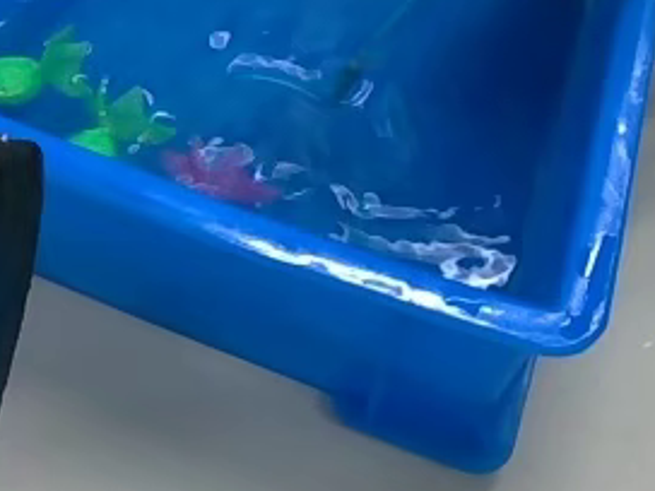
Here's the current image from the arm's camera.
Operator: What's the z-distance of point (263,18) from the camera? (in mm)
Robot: Somewhere near 303 millimeters.
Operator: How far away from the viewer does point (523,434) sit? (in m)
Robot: The camera is 0.251 meters from point (523,434).
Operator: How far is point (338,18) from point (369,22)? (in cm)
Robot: Estimated: 1.1 centimeters.
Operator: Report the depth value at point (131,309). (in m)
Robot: I'd say 0.254 meters.
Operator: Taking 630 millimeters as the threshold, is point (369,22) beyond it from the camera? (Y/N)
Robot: N
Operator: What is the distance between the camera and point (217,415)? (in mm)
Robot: Around 249 millimeters.
